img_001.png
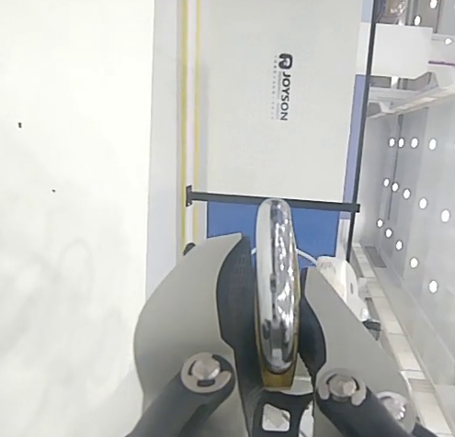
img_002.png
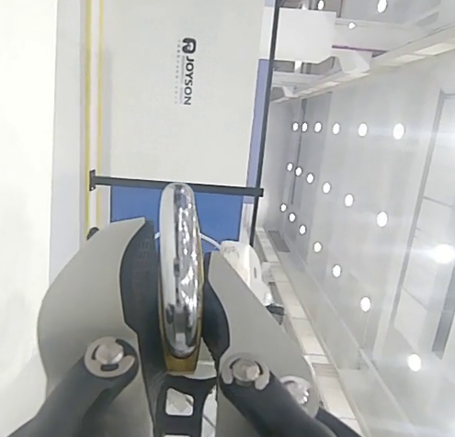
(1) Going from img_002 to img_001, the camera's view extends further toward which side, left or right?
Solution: left
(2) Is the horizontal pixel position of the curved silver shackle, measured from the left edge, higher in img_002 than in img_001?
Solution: no
